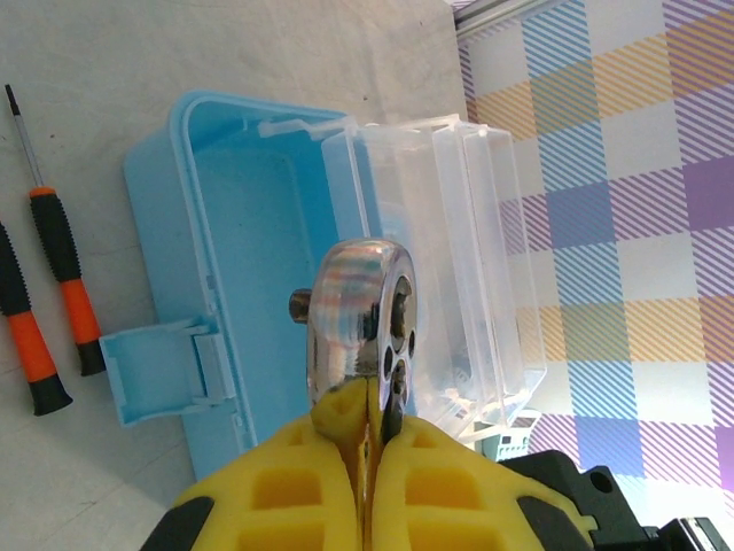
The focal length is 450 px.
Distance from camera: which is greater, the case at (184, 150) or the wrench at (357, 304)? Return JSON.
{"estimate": "case"}
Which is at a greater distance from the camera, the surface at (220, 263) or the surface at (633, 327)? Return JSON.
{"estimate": "surface at (633, 327)"}
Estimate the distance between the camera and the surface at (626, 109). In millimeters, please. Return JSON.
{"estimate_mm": 619}
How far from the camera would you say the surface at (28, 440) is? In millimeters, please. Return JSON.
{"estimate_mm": 210}
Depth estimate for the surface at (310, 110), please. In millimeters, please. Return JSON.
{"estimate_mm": 280}
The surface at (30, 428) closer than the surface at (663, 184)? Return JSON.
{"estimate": true}
